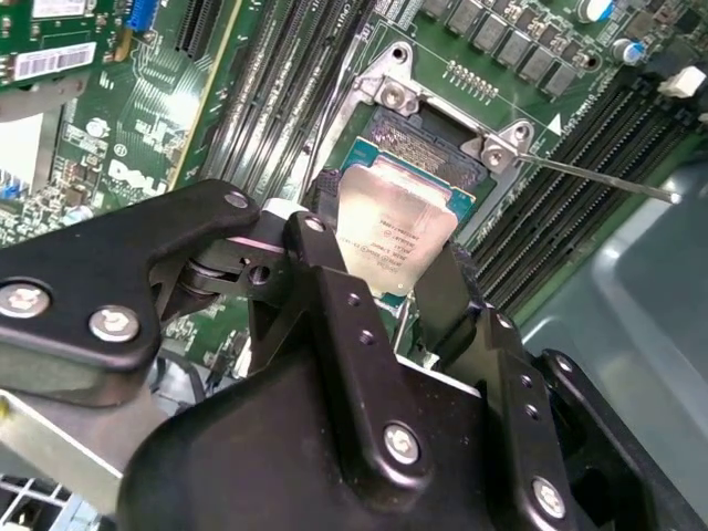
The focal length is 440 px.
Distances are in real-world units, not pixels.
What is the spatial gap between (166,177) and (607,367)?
194mm

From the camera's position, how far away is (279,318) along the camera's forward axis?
3.91 inches

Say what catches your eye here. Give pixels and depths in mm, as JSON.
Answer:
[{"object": "socket", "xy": [415, 132], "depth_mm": 170}, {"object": "cpu", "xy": [393, 227], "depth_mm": 148}, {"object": "thin retention lever", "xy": [597, 178], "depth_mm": 128}]

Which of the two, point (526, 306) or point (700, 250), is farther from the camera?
point (526, 306)

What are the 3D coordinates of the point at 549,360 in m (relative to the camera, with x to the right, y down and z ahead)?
(0.051, 0.025, 0.114)

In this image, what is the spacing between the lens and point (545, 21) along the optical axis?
0.490ft

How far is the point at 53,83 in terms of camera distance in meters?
0.13

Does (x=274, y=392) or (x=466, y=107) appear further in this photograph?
(x=466, y=107)

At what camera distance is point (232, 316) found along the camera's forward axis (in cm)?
22.6

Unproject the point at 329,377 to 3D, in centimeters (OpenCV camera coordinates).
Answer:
(-0.4, 1.9, 7.2)

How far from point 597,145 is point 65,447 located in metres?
0.19

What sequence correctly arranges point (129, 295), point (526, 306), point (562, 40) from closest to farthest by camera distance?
1. point (129, 295)
2. point (562, 40)
3. point (526, 306)

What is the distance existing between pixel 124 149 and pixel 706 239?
22.7cm

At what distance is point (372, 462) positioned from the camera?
0.189 ft

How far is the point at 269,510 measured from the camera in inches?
2.06

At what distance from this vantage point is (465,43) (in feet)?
0.51

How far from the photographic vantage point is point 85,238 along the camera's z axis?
73 mm

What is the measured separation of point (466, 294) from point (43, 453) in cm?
10.5
